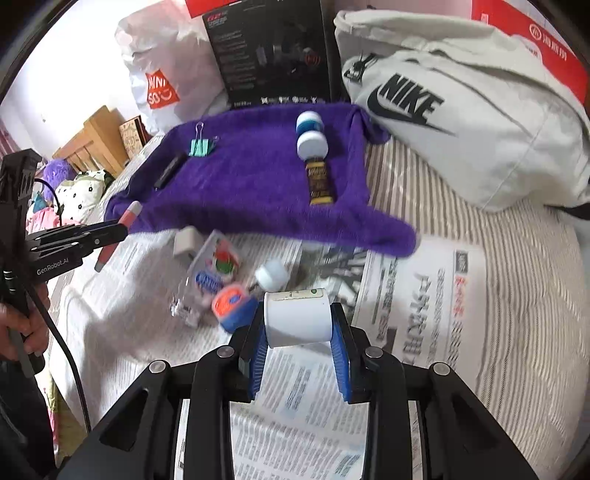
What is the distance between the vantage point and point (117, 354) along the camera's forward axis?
0.534 feet

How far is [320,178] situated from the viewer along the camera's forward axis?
0.229 metres

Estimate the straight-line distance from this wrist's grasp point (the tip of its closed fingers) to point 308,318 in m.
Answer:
0.027

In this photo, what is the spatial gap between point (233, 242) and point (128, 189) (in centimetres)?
21.6

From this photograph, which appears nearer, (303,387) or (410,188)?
(303,387)

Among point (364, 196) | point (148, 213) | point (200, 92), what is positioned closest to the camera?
point (364, 196)

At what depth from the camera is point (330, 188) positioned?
22.3 centimetres

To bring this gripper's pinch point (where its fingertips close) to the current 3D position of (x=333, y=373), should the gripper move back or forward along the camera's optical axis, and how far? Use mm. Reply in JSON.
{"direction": "forward", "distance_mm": 19}

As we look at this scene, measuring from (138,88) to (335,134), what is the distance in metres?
0.442

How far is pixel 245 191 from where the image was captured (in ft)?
0.823

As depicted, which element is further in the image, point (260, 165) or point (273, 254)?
point (260, 165)

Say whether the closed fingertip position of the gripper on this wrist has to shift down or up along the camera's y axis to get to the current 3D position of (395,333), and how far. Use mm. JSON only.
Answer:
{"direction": "down", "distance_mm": 26}

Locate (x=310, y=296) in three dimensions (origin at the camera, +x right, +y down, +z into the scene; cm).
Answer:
(0.5, 2.2, 10.8)

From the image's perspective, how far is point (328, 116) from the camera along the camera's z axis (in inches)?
11.07

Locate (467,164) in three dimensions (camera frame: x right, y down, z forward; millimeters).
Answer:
(173, -89, 174)

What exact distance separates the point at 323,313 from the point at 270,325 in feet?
0.085

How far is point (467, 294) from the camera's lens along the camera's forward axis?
151 millimetres

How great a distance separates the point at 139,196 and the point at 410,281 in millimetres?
372

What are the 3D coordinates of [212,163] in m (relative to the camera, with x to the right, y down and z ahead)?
(-0.127, -0.127, 0.293)

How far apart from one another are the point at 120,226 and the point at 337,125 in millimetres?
297

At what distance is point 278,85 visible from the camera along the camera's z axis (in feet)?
1.071

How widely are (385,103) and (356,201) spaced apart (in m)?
0.176

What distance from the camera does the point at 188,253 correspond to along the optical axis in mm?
196

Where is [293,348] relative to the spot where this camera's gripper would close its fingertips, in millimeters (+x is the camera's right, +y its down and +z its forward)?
(-6, 38, 33)

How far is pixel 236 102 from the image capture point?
37.8cm

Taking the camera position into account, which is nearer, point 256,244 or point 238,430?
point 238,430

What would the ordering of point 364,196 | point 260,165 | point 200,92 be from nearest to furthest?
point 364,196
point 260,165
point 200,92
